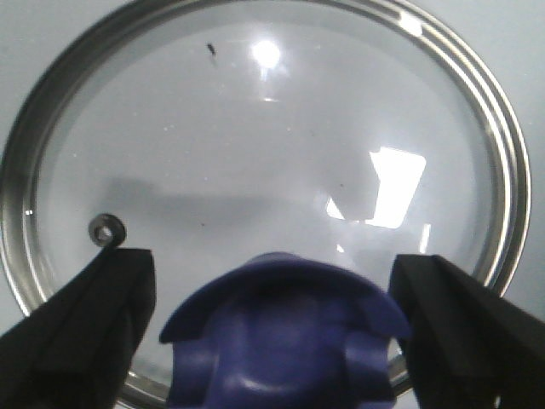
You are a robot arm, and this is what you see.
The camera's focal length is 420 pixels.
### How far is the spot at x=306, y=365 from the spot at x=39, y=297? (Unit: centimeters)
Just about 10.2 cm.

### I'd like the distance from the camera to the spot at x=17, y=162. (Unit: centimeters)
Close to 13.3 cm.

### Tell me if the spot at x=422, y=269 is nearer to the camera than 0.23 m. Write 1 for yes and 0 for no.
1

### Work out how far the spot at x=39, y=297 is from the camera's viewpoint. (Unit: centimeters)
It's about 15.1 cm away.

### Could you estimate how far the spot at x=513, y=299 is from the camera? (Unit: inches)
That's 7.0 in.

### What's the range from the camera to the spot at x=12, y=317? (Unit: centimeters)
15.9 cm from the camera.

